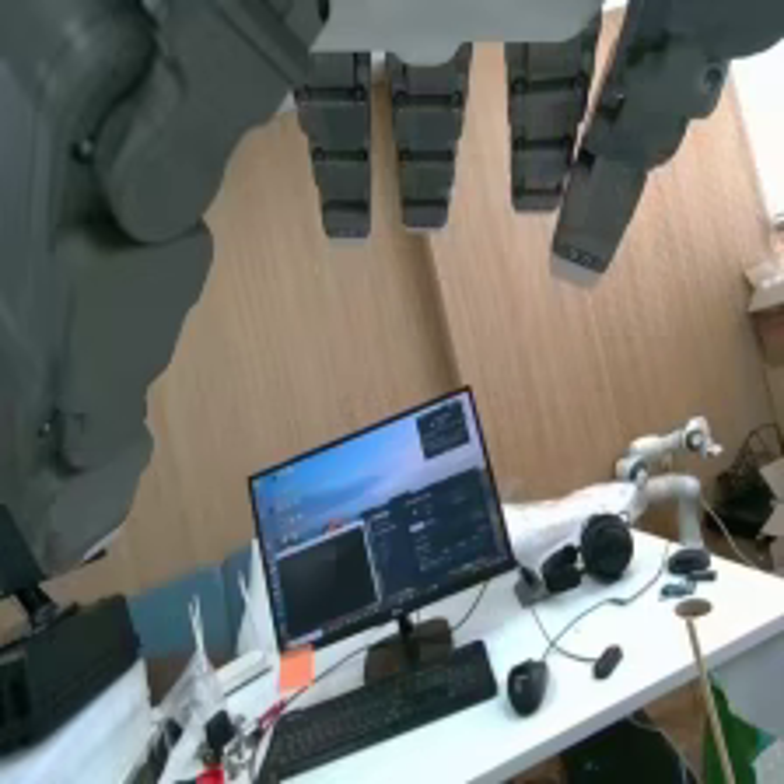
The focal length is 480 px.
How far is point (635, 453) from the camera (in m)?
2.555
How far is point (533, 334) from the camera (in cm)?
271.9
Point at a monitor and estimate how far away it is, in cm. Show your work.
Location: (383, 523)
Opposite edges: (264, 570), (490, 477)
Span in the image = √((490 - 264)² + (570 - 477)²) = 244 px
Actual span ≈ 53.1 cm
Depth = focal length × actual span / span in the image = 480 × 53.1 / 244 = 104.5 cm
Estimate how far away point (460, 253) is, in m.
2.702
